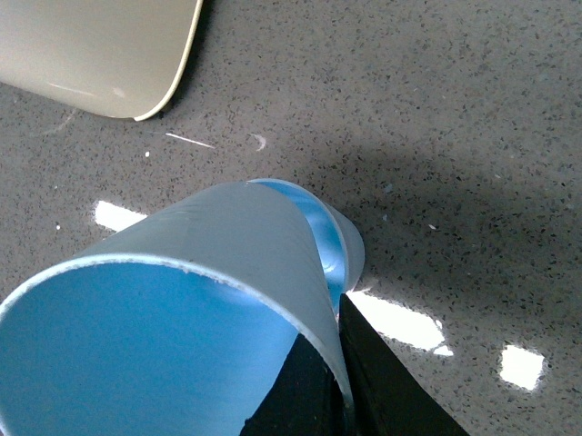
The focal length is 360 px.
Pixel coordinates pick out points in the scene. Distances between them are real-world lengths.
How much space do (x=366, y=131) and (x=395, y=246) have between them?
0.233 feet

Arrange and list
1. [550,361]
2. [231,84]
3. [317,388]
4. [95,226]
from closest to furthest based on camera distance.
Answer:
[317,388] → [550,361] → [231,84] → [95,226]

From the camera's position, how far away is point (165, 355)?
12.1 centimetres

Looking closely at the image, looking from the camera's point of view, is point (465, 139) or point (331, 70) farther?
point (331, 70)

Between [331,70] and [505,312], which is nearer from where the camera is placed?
[505,312]

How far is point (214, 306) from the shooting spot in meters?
0.154

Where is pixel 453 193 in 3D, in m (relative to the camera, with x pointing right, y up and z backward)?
(0.089, 0.016, -0.198)

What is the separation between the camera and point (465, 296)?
0.195 m

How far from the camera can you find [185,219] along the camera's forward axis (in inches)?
3.30

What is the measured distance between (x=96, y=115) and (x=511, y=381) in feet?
1.147

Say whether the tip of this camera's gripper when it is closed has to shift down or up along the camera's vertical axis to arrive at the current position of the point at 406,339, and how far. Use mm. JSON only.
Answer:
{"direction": "down", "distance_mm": 44}

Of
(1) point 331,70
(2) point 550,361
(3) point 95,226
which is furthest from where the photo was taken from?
(3) point 95,226

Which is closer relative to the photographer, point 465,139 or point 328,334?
point 328,334

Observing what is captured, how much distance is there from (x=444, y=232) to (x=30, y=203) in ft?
1.168

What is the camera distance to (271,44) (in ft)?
0.801

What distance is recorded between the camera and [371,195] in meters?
0.215

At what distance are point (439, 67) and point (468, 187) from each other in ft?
0.230

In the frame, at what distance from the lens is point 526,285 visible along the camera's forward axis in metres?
0.184

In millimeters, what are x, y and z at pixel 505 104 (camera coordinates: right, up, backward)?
(113, 62, -189)

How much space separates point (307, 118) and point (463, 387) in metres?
0.181

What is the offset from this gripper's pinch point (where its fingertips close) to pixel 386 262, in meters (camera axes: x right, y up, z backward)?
(0.047, -0.001, -0.110)

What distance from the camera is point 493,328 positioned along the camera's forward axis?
0.622 ft

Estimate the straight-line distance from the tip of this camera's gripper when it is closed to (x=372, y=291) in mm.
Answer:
121

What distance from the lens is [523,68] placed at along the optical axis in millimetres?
187

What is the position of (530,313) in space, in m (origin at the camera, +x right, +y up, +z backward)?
(0.122, -0.047, -0.183)

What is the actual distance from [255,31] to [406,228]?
169 mm

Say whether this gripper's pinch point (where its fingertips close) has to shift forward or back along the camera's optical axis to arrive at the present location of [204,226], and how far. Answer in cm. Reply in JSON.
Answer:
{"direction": "back", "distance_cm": 1.9}
